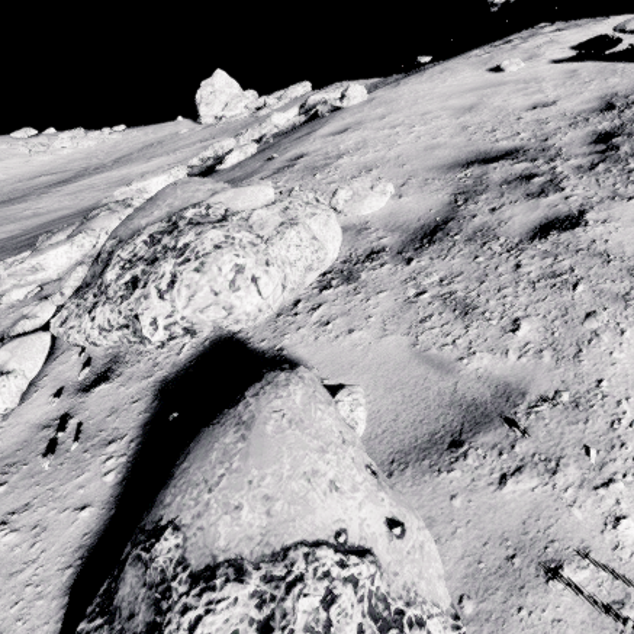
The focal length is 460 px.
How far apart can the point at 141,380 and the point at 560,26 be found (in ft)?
45.2

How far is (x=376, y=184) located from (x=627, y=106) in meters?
4.71

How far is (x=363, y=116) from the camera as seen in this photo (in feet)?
27.8

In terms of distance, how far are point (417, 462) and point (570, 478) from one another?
703 millimetres

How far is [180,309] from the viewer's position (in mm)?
3025

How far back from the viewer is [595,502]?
1852mm

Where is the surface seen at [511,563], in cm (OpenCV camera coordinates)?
(75, 94, 177)

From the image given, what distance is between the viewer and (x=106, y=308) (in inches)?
138

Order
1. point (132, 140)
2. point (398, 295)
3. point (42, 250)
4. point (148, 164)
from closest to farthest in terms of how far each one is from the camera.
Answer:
point (398, 295) < point (42, 250) < point (148, 164) < point (132, 140)

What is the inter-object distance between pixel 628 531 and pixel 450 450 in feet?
2.65

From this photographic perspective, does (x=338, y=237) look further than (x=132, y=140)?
No

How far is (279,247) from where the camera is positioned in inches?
124

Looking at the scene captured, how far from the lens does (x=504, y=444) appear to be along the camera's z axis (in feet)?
7.30

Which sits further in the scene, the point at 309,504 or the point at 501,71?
the point at 501,71

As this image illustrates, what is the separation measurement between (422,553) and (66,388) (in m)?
3.20

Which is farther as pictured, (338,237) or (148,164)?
(148,164)

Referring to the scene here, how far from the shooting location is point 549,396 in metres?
2.37

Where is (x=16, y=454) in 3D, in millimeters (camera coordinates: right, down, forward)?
(-1971, 900, 3434)

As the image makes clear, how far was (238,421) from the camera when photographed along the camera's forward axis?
2.30 m

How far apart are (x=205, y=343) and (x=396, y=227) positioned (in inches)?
85.1

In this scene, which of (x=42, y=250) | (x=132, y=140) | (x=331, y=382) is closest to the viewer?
(x=331, y=382)

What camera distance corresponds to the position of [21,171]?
98.8ft

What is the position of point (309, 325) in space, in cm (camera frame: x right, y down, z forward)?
(-4, 6, 367)
